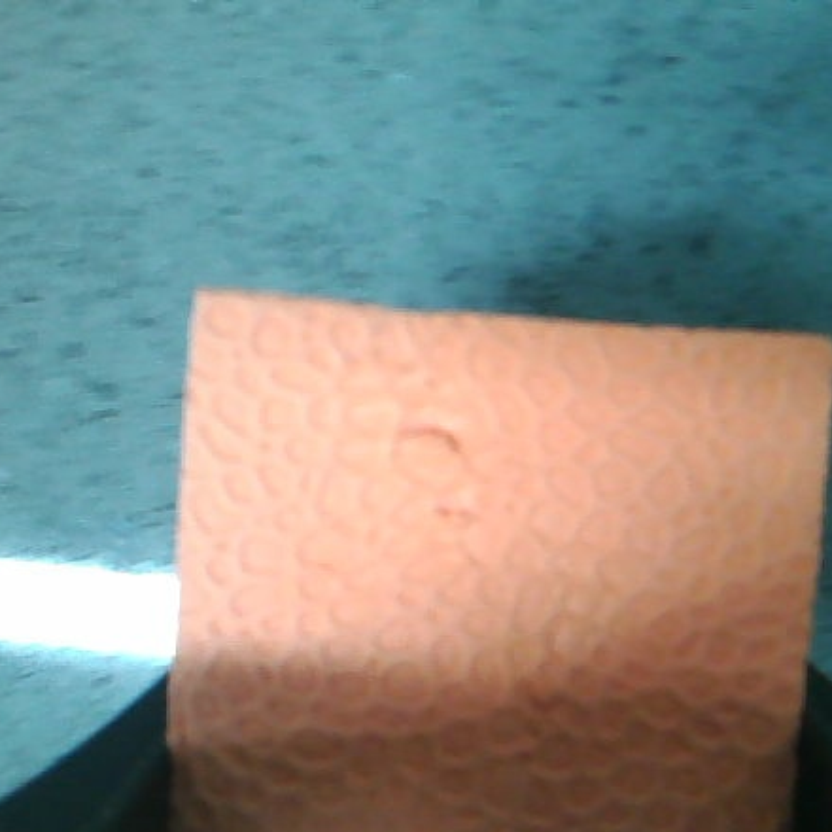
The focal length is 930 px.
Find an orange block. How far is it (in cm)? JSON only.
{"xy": [498, 556], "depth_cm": 8.4}
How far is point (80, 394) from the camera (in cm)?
20.0
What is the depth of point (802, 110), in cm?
19.2
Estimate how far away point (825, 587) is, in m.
0.195
